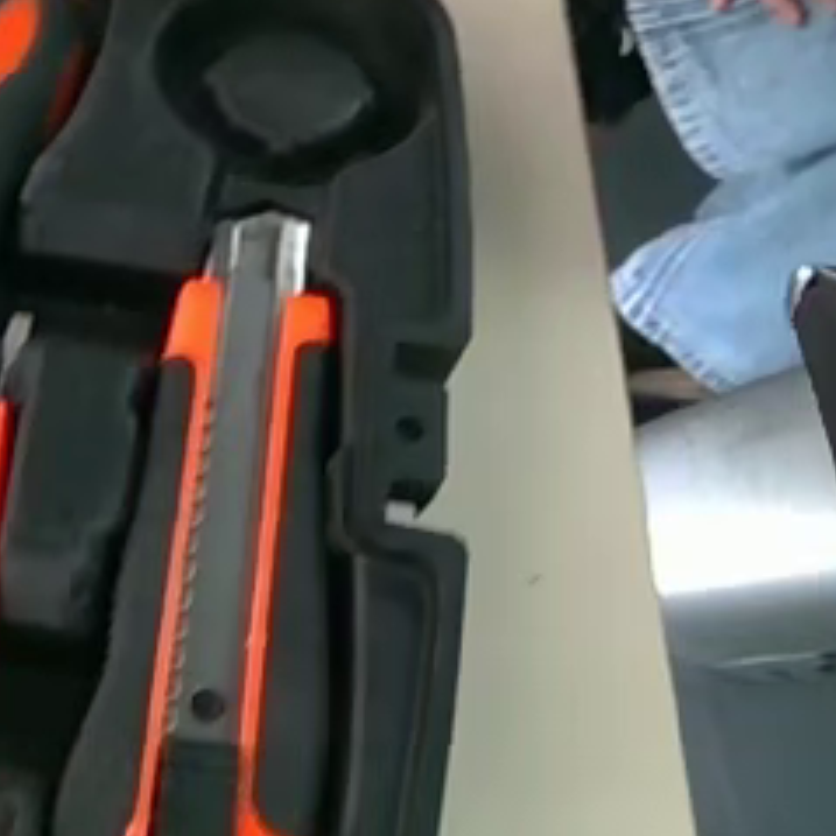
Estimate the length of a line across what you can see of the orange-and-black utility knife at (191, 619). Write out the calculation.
Real size: about 3.3 cm
Edges: (117, 602), (328, 653)
Size in the image = sqrt((328 - 117)^2 + (653 - 602)^2) = 217 px
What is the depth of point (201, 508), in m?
0.222
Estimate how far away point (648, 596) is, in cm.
24.3
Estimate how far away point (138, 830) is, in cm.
19.0
